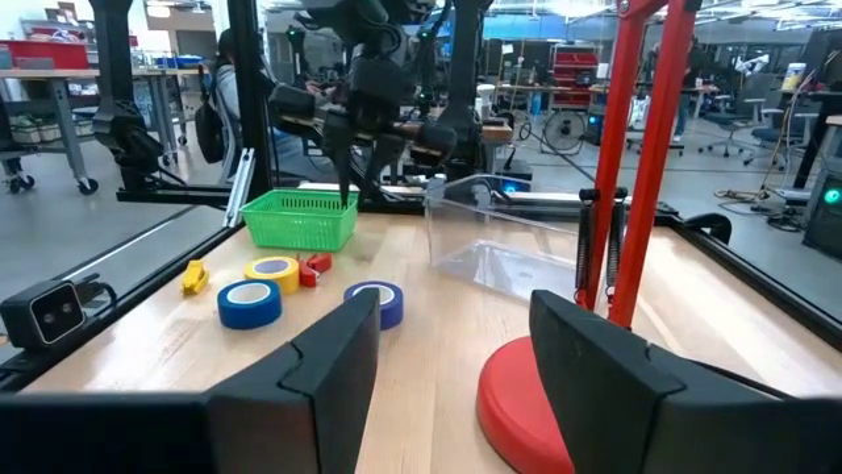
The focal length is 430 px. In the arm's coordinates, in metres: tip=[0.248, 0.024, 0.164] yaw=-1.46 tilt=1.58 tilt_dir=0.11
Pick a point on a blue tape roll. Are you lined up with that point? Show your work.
Blue tape roll: at (246, 298)
Spot straight below the gripper: below the image
Gap right in the image ≈ -0.184 m
Gap up in the image ≈ 0.284 m
Image right, in the arm's axes = (cos(yaw), sin(yaw)) = (cos(-1.46), sin(-1.46)) = (0.111, -0.994)
Image up, in the arm's axes = (-sin(yaw), cos(yaw)) = (0.994, 0.111)
Move = gap right · image right + gap up · image up = -0.184 · (0.111, -0.994) + 0.284 · (0.994, 0.111) = (0.262, 0.214) m
New position = tip + move = (0.248, 0.024) + (0.262, 0.214) = (0.510, 0.238) m
Distance to move = √(0.262² + 0.214²) = 0.338 m
Lined up (within 0.02 m)? 0.338 ≥ 0.02, so no
